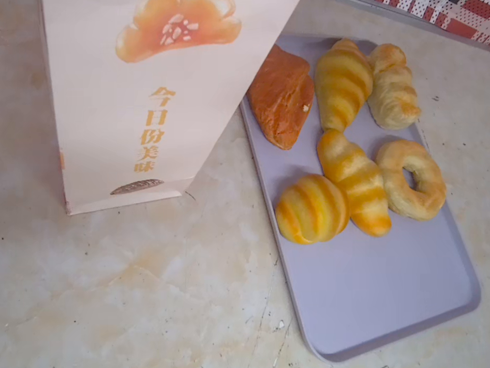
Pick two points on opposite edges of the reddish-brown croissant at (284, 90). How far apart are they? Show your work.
Physical size ≈ 9.7 cm
Opposite edges: (263, 132), (301, 58)
Size in the image = √((301 − 263)² + (132 − 58)²) = 83 px
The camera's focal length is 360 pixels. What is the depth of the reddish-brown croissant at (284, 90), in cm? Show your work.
Distance = focal length × physical size ÷ size in the image = 360 × 9.7 ÷ 83 = 42.1 cm
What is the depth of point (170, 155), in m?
0.269
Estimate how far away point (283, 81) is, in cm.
40.2
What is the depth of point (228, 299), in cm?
34.6
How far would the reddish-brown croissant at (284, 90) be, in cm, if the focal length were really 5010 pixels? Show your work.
Distance = focal length × physical size ÷ size in the image = 5010 × 9.7 ÷ 83 = 585.5 cm
